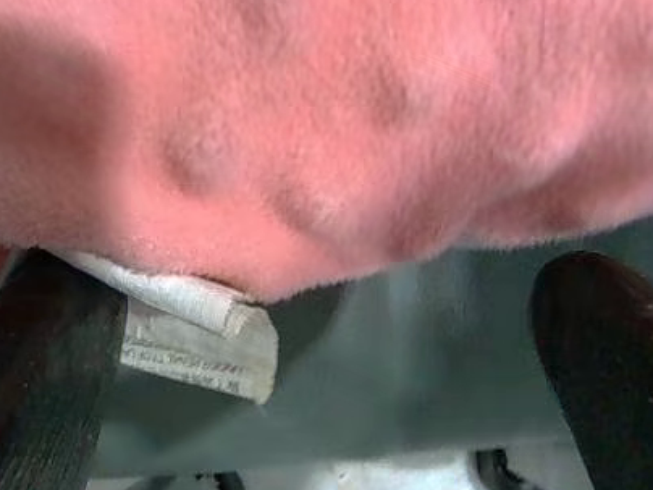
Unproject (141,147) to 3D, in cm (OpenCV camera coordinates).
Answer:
(-2.0, -1.1, 7.1)

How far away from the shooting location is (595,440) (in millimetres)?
85

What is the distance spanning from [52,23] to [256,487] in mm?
604

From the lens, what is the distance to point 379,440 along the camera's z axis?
0.539 feet

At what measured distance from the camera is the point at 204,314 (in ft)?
0.28

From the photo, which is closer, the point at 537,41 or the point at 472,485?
the point at 537,41

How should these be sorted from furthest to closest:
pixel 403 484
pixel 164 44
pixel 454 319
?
pixel 403 484 → pixel 454 319 → pixel 164 44

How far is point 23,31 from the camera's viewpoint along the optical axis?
0.06 m

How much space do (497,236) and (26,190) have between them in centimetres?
6.6

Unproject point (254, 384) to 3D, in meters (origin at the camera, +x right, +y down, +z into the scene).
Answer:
(-0.011, 0.021, 0.099)

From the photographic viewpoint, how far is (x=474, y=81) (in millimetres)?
70

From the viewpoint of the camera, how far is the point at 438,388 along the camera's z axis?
15.9 cm

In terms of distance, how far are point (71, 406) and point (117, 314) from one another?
0.02 metres

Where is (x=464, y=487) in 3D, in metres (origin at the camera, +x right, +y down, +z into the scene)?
(0.131, 0.229, 0.632)

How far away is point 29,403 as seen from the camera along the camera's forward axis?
0.213ft

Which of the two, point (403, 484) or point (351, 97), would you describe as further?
point (403, 484)

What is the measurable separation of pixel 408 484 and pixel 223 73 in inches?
24.11

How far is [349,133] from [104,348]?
4.3cm

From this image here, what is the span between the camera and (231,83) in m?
0.07

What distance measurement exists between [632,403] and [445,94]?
4.1cm

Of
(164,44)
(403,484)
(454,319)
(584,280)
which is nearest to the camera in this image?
(164,44)

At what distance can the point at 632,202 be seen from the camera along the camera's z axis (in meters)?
0.09

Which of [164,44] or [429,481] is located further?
[429,481]
